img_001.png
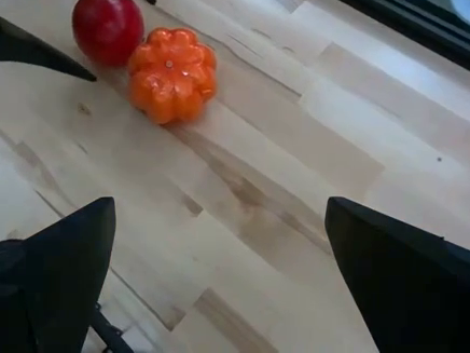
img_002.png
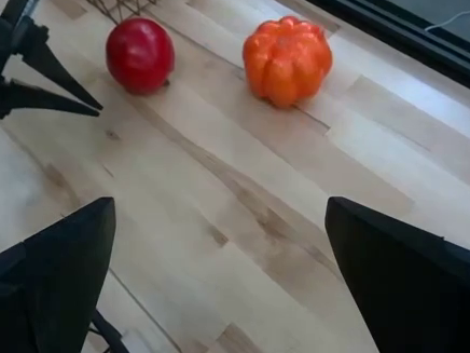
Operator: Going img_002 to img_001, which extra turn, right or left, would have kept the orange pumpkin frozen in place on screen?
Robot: left
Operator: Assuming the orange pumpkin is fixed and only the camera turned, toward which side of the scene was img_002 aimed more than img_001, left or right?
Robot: left
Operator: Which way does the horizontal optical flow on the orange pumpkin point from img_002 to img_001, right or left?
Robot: left
